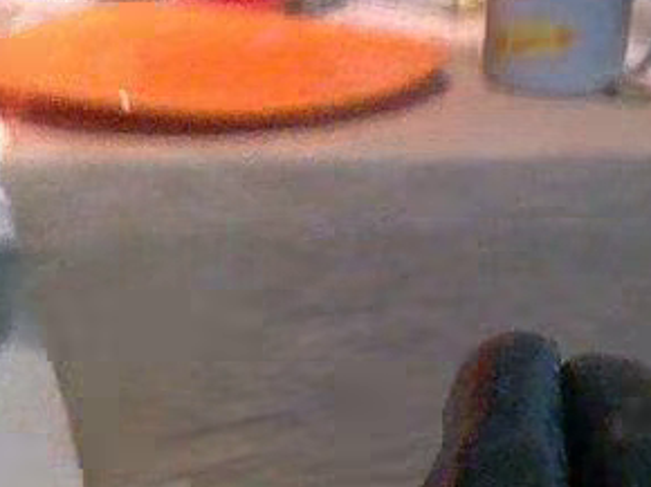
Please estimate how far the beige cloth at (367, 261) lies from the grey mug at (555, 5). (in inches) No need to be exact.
approx. 7 in
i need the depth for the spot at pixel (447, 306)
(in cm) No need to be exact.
approx. 40 cm
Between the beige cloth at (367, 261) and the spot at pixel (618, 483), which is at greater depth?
the beige cloth at (367, 261)
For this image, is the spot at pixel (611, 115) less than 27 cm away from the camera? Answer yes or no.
no
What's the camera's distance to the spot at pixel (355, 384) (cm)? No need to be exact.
approx. 42 cm
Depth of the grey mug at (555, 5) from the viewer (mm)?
approx. 444 mm
